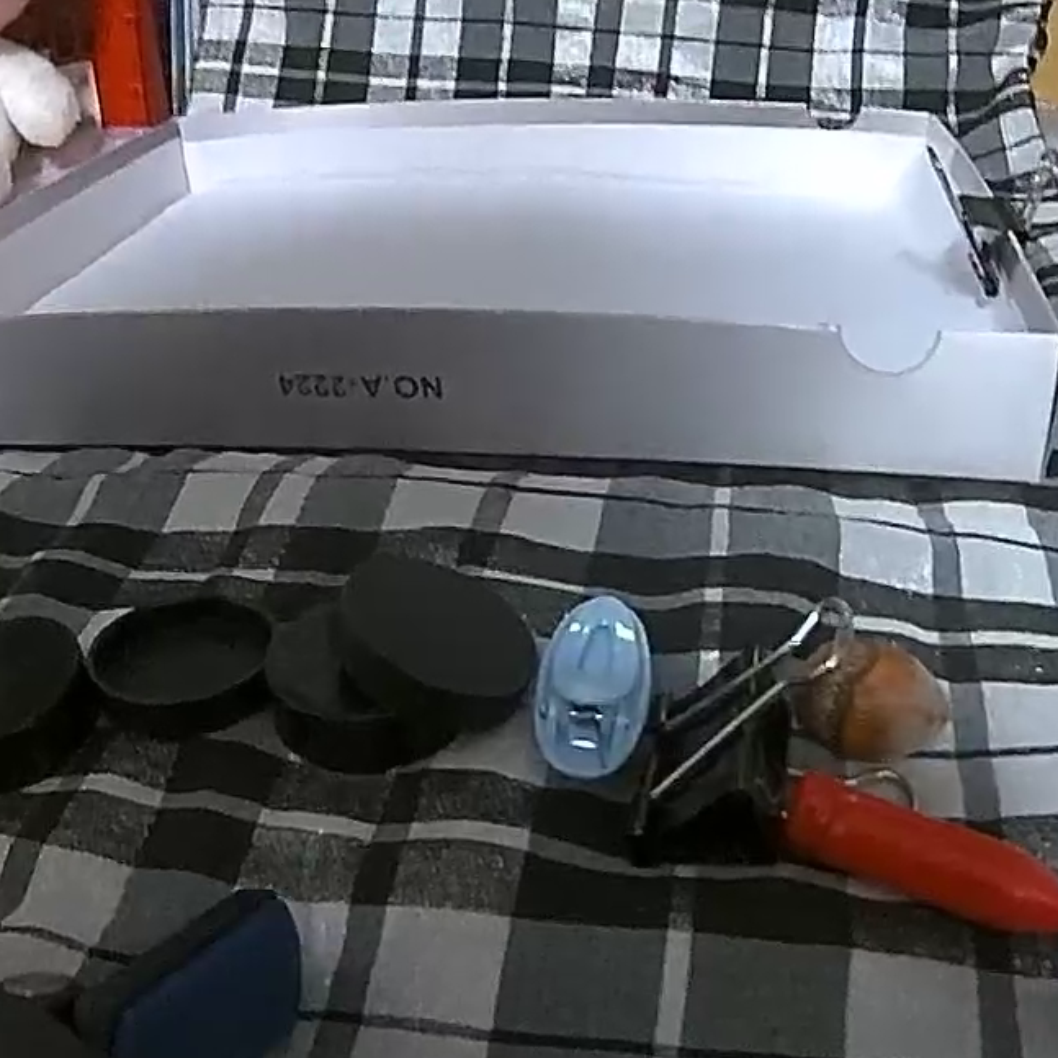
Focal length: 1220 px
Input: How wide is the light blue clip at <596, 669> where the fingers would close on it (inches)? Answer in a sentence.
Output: The light blue clip at <596, 669> has a width of 0.7 in.
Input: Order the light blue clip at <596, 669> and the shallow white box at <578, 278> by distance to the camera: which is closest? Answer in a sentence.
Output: Comparing the light blue clip at <596, 669> and the shallow white box at <578, 278>, the smaller distance from the camera belongs to the light blue clip.
